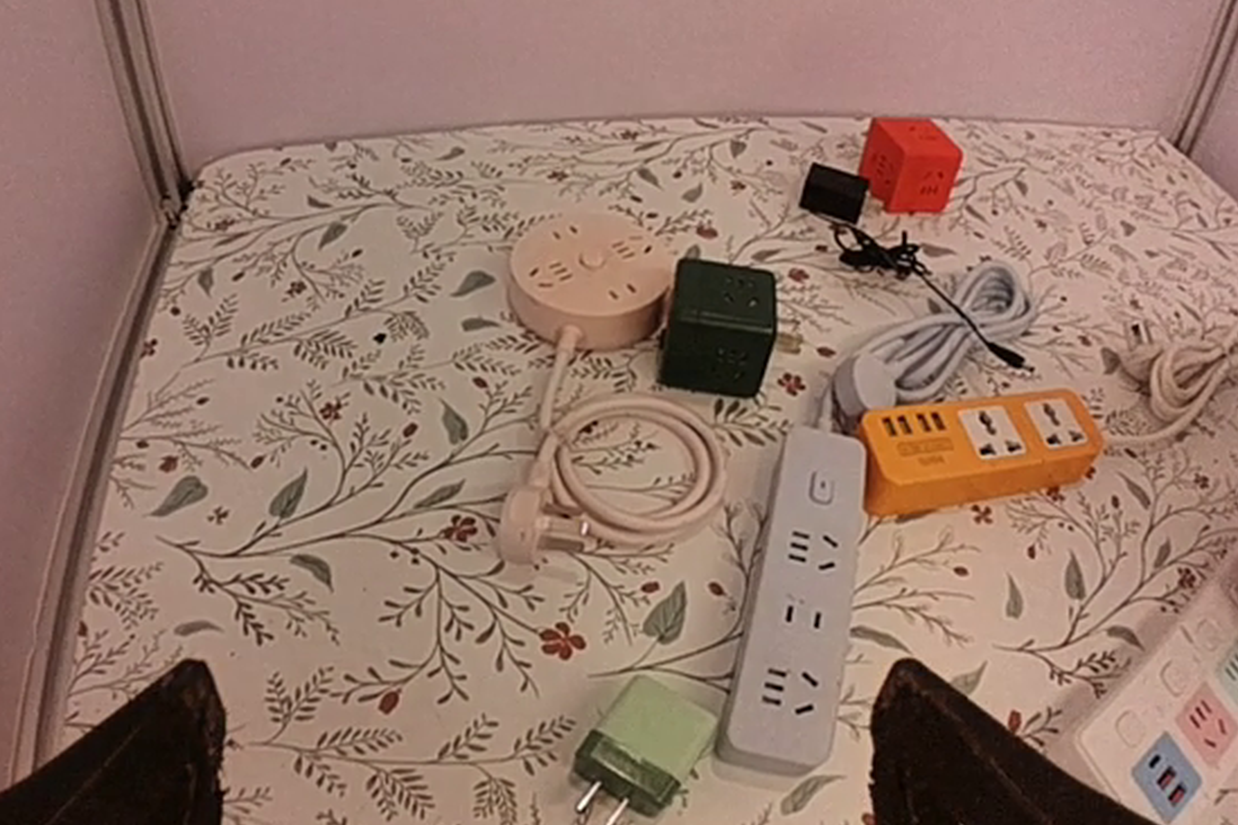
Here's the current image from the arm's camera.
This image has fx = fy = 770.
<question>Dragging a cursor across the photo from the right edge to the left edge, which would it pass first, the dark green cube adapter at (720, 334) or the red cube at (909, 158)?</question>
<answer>The red cube</answer>
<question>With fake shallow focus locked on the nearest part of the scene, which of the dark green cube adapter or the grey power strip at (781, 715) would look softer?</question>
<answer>The dark green cube adapter</answer>
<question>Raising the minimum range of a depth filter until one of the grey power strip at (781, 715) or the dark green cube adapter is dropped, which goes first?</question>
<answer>The grey power strip</answer>
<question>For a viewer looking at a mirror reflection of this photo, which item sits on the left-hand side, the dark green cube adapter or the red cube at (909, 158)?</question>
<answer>The red cube</answer>
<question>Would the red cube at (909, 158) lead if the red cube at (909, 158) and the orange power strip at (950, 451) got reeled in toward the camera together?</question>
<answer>No</answer>
